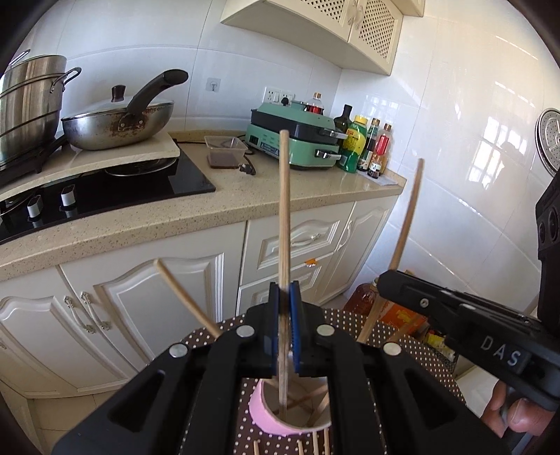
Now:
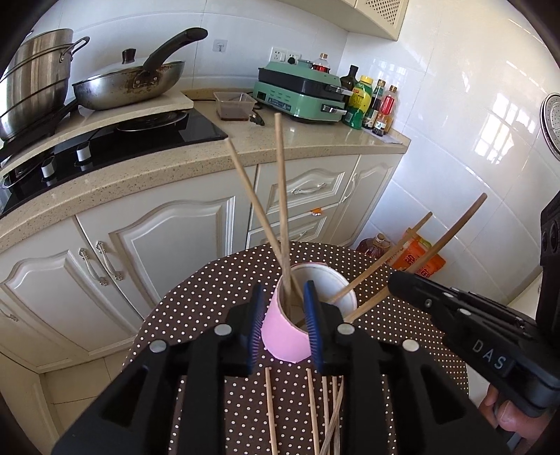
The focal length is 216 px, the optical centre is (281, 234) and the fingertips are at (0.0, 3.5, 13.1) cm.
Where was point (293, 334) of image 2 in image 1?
[279, 427]
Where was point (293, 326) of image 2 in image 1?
[278, 422]
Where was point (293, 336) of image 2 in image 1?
[279, 428]
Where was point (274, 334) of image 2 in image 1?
[262, 419]
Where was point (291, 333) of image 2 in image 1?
[277, 426]
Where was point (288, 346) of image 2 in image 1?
[276, 429]
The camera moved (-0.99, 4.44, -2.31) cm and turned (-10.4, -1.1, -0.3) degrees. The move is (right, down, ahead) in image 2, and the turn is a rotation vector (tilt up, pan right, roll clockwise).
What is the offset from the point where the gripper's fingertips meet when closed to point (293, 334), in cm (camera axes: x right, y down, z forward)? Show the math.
In image 1: (279, 427)
Lens distortion: too large to triangulate
Depth ≈ 17.3 cm
Right of the camera ≈ 1.0 cm
Down from the camera ≈ 8.7 cm
From the fingertips = (right, down, depth) - fingertips = (1.0, 8.7, 17.3) - (0.0, 3.5, 13.1) = (1.0, 5.2, 4.2) cm
Between the fingers? no
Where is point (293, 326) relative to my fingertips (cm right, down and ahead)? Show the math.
In image 1: (278, 422)
Lens distortion: too large to triangulate
Depth ≈ 16.6 cm
Right of the camera ≈ 1.0 cm
Down from the camera ≈ 7.5 cm
From the fingertips = (right, down, depth) - fingertips = (1.0, 7.5, 16.6) - (0.0, 3.5, 13.1) = (1.0, 4.0, 3.5) cm
Between the fingers? no
